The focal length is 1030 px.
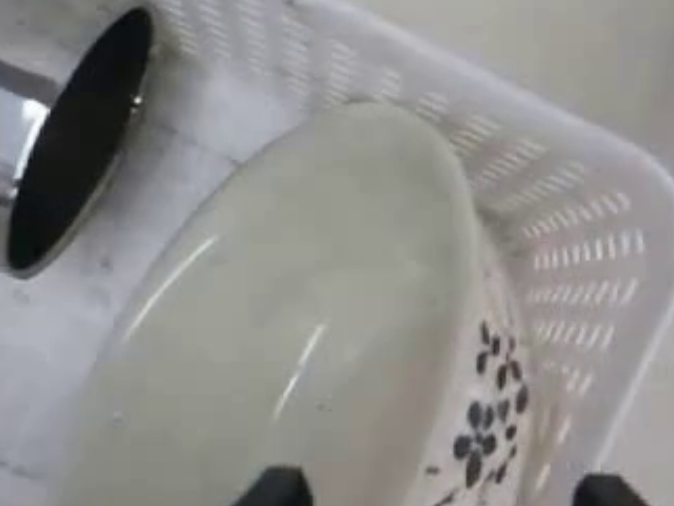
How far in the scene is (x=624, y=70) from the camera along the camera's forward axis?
0.266 metres

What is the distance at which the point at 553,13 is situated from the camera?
26.7 cm

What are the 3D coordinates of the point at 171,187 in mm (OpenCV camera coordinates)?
(-41, -16, 262)

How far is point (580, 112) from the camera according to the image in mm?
265

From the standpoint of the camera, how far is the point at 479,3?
26.8cm

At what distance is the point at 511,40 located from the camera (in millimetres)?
267

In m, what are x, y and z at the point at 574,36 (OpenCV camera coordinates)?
(0.062, -0.056, 0.267)

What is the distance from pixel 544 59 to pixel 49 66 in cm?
12.7

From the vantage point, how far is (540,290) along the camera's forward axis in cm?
24.8

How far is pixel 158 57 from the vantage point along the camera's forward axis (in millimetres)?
264

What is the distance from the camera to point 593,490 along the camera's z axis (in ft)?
0.358
